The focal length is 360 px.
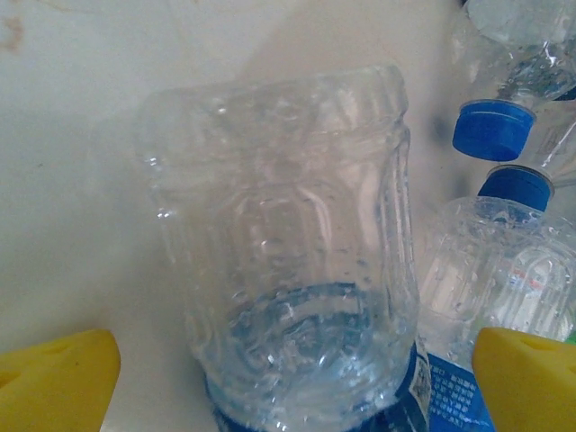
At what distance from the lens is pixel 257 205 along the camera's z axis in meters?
0.122

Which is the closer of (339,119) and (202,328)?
(202,328)

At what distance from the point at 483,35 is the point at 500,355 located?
0.142m

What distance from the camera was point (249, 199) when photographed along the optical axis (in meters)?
0.120

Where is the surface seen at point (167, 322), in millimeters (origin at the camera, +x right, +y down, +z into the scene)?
(-38, 34, 111)

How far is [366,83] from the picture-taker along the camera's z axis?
0.147 meters

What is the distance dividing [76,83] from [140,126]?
1.8 cm

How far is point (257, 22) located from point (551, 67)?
12.6 centimetres

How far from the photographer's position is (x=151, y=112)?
0.328ft

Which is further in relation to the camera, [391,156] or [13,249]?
[391,156]

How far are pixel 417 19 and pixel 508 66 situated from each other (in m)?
0.045

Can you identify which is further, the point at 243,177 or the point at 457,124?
the point at 457,124

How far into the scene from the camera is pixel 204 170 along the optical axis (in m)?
0.111

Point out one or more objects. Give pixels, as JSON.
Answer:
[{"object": "clear bottle", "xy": [279, 252]}]

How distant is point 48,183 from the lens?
88mm

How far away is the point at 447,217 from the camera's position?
17.7cm

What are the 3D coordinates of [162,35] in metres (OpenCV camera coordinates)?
(-0.035, -0.051, 0.099)

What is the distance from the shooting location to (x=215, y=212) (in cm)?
11.5
